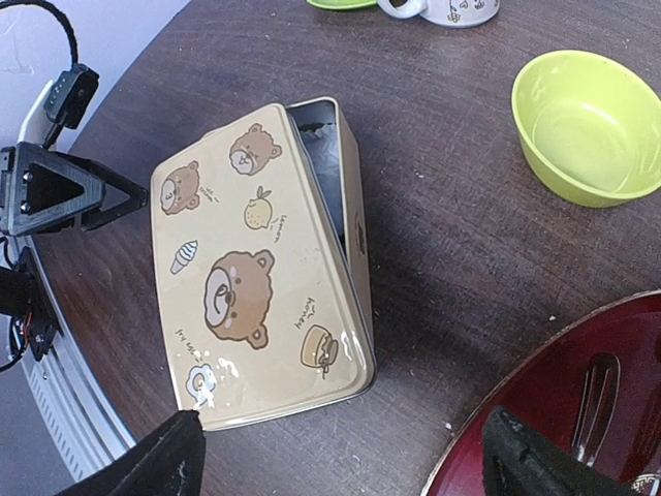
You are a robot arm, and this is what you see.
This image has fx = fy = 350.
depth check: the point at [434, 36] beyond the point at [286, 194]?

Yep

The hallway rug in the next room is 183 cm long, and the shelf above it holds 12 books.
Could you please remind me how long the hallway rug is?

183 cm

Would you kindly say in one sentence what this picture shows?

It shows a cartoon-decorated box and some colourful dishes on a dark tabletop, seen from a camera beside a gripper.

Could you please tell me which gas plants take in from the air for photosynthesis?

Carbon dioxide

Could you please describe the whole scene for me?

A beige box with a loosely placed lid decorated with cartoon bears and food sits on a dark wood-look surface. A yellow-green bowl, a dark red dish and part of a white cup are also around it. Black gripper parts show at the edges of the view.

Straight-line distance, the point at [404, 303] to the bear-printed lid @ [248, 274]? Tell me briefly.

Approximately 9.8 cm.

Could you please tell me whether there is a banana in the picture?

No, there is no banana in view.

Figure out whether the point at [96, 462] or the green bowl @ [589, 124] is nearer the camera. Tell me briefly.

The green bowl @ [589, 124] is the nearer one.

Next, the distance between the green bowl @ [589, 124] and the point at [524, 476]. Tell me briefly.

23.8 cm

